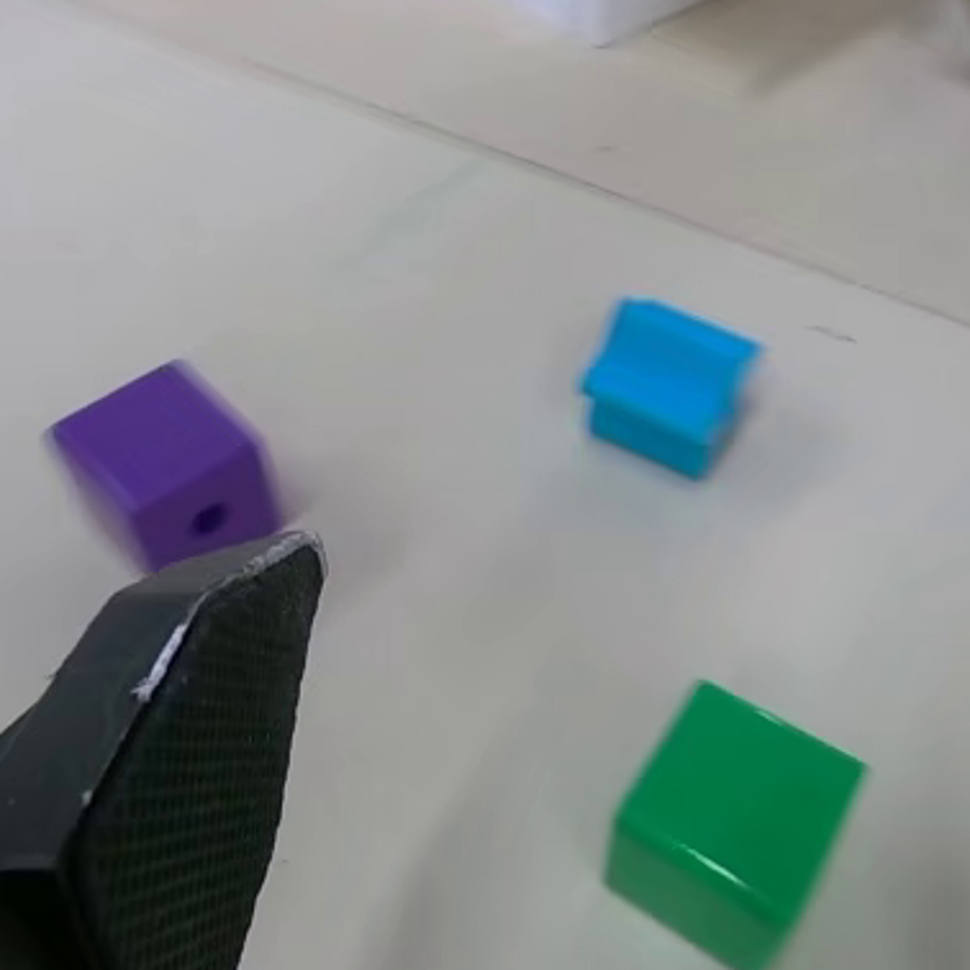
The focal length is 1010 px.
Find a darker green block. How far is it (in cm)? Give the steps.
Location: (737, 822)
Endpoints: (673, 929), (784, 721)
Apparent size = sqrt((784 - 673)^2 + (929 - 721)^2) = 236 px
True size: about 3.6 cm
Depth = focal length * true size / apparent size = 1010 * 3.6 / 236 = 15.4 cm
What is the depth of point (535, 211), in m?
0.289
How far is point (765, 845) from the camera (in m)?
0.139
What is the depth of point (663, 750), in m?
0.148
